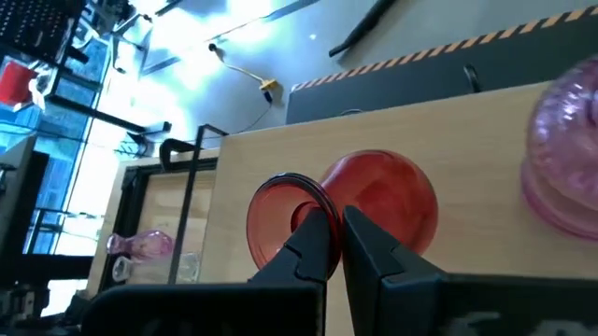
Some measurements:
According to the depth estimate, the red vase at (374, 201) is 5.2in from the camera.
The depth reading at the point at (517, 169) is 7.4in.
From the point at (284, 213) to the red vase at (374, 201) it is 1.5in.
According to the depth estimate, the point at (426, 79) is 49.9in from the camera.
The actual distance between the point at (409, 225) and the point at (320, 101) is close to 58.7in.
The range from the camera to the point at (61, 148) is 119.9in.
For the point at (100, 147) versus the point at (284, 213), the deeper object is the point at (100, 147).
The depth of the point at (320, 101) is 62.1in.
